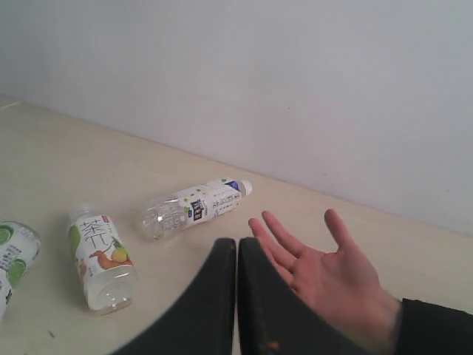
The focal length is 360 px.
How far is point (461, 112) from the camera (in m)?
0.575
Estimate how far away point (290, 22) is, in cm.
62.5
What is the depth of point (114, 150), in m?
0.835
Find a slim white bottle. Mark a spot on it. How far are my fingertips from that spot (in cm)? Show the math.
Where the fingertips would meet: pixel (239, 265), depth ≈ 12.0 cm
Slim white bottle: pixel (194, 206), depth ≈ 58.4 cm
Ahead = object depth - fingertip depth = 58.4 - 12.0 = 46.4 cm
Right of the fingertips ≈ -6.8 cm
Down from the fingertips ≈ 3.7 cm
Distance = √(ahead² + right² + down²) = √(46.4² + (-6.8)² + 3.7²) = 47.0 cm
